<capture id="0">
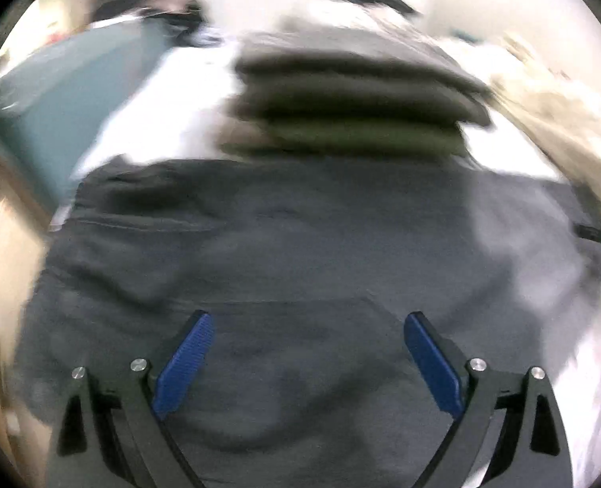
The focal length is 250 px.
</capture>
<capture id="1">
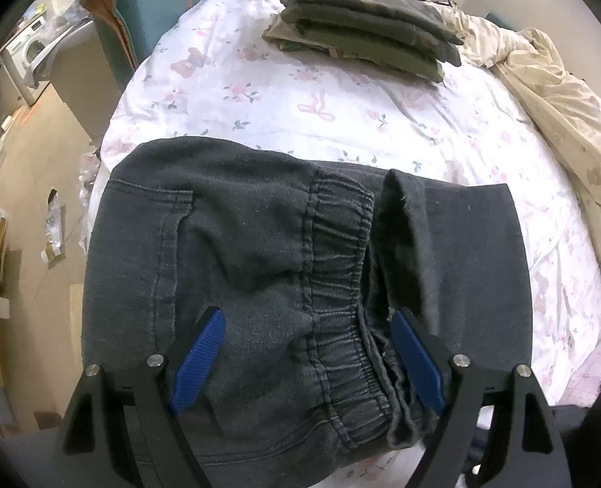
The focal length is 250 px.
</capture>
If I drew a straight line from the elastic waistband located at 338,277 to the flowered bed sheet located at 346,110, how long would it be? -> 23.5 cm
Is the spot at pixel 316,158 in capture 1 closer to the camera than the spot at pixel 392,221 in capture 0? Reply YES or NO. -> NO
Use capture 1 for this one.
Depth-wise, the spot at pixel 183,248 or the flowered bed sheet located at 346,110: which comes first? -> the spot at pixel 183,248
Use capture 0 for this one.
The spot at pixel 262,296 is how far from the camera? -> 16.4 cm
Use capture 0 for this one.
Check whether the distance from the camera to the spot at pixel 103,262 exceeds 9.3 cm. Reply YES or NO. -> YES
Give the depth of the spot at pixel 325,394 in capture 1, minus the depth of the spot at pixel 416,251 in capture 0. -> -6.4 cm
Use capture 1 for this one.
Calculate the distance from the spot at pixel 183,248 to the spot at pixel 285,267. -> 7.1 cm
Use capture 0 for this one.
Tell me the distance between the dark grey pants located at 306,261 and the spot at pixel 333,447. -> 13.6 cm
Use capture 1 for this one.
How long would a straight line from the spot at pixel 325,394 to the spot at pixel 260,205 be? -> 12.9 cm
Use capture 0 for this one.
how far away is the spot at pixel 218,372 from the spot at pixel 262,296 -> 6.0 cm
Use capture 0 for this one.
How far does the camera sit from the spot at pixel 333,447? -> 11.1 cm
